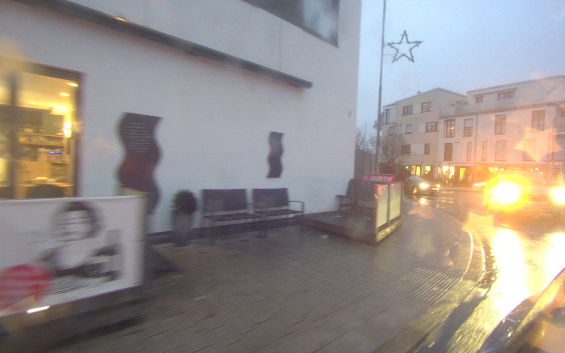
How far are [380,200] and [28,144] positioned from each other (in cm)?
581

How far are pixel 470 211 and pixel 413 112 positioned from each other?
3930 centimetres

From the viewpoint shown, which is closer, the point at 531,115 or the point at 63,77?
the point at 63,77

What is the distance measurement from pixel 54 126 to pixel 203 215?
2625mm

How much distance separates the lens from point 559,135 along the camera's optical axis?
2849 cm

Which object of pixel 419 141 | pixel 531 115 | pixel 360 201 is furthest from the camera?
pixel 419 141

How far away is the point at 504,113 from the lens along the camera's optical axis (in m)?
36.0

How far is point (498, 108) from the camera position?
3652 cm

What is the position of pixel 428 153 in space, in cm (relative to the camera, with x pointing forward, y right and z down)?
(4382, 2254, -285)

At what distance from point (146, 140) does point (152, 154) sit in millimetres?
232

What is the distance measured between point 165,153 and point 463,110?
4536 cm

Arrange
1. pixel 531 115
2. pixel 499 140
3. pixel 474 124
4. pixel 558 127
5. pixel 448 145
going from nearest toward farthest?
pixel 558 127, pixel 531 115, pixel 499 140, pixel 474 124, pixel 448 145

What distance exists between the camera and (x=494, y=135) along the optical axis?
3676 cm

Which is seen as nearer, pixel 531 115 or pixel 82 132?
pixel 82 132

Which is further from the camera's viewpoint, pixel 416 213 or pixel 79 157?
pixel 416 213

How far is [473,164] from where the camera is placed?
40187mm

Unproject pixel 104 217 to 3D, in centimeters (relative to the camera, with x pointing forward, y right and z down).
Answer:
(444, -264, 66)

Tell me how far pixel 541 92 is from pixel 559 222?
110ft

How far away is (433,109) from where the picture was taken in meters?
43.4

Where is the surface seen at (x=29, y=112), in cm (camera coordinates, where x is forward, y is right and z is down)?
(387, -329, -77)

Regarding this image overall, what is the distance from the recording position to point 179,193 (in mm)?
4941

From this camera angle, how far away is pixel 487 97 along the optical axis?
38.8 m

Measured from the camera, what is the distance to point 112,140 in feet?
14.7
